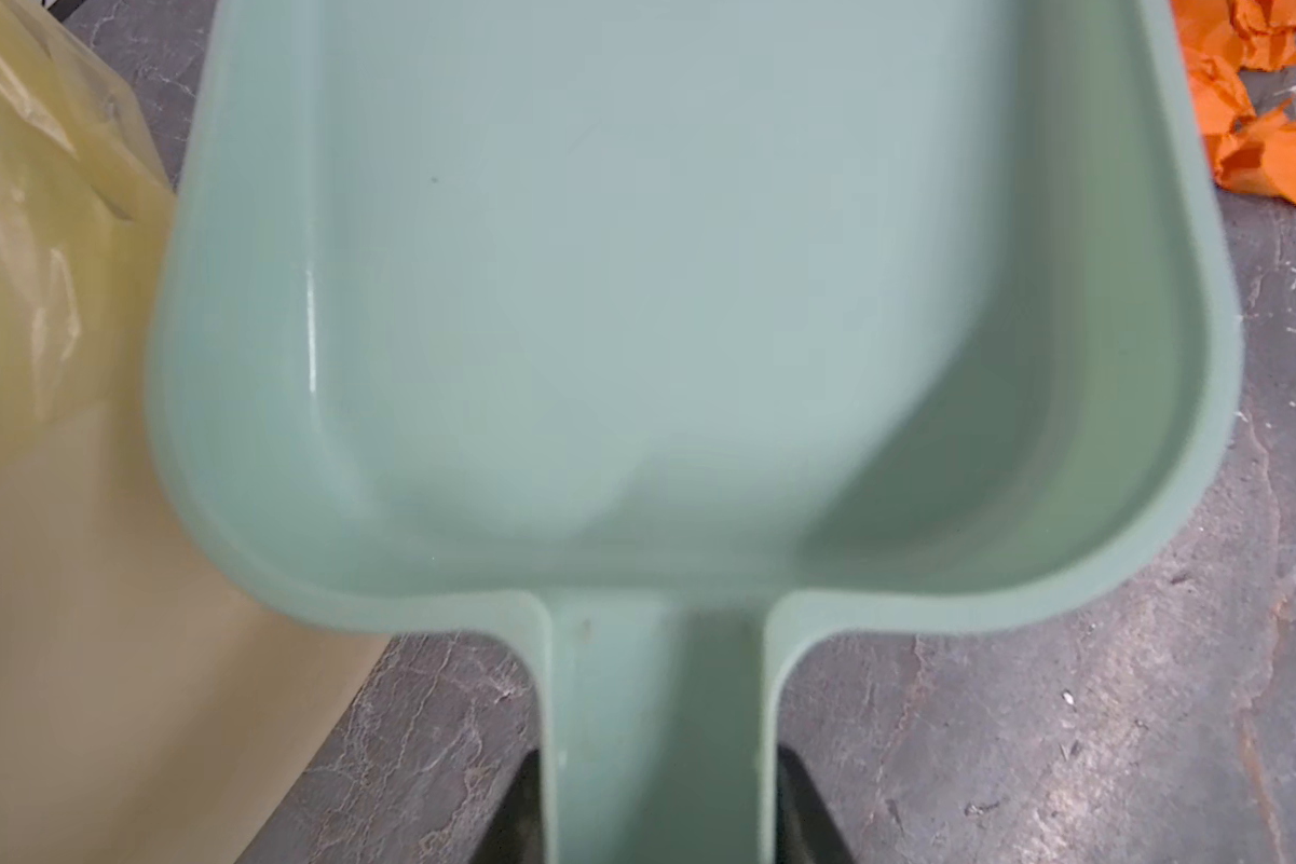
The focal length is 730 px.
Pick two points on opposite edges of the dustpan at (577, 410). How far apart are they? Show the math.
Actual size ≈ 13.3 cm
Endpoints: (153, 443), (1241, 360)
Size in the image = √((1241 - 153)² + (443 - 360)²) = 1091 px
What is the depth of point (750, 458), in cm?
11.7
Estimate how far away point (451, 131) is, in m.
0.129
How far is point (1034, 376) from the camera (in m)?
0.115
